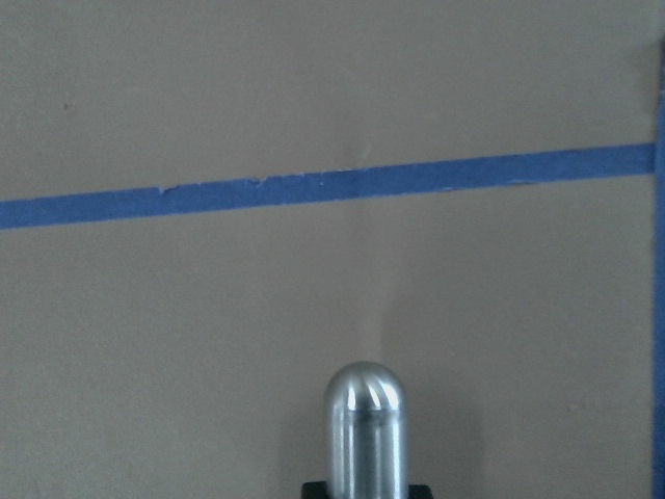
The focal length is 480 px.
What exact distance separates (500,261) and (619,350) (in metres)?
0.052

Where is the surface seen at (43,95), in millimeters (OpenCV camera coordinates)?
(-99, -53, 164)

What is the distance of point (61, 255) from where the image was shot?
170 millimetres

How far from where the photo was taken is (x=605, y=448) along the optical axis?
0.555 ft

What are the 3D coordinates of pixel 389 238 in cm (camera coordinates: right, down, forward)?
(1.9, -0.5, 16.4)

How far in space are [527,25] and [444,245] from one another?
0.245 feet

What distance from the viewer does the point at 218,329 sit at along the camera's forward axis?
171 mm

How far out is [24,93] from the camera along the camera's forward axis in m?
0.164

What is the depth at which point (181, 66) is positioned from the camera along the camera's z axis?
0.525 ft

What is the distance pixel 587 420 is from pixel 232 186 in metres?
0.147

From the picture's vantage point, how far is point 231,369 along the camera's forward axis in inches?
6.78

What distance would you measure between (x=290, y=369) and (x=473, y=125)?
0.341 ft

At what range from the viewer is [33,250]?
0.171m

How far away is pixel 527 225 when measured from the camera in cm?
16.1

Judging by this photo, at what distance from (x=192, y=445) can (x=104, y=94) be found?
0.417 ft

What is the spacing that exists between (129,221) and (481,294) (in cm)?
12.4

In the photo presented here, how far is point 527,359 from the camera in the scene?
0.546 ft

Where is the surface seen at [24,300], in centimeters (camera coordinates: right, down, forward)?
(-11.1, 1.7, 17.3)
